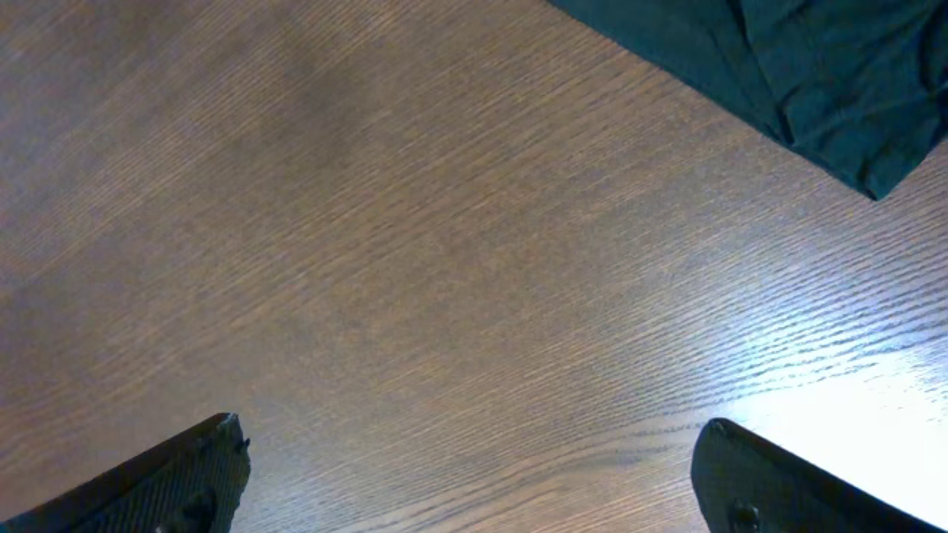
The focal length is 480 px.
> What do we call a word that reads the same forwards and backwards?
It is called a palindrome.
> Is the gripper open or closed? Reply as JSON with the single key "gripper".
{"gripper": "open"}
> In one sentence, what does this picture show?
A brown wood-grain surface seen from above, with dark teal fabric in the top right corner, two black gripper fingers at the bottom and a bright glare at the lower right.
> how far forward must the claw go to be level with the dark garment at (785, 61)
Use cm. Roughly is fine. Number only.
17
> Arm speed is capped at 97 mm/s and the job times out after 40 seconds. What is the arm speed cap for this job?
The arm speed is capped at 97 mm/s.
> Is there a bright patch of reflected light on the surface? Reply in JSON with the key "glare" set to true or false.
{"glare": true}
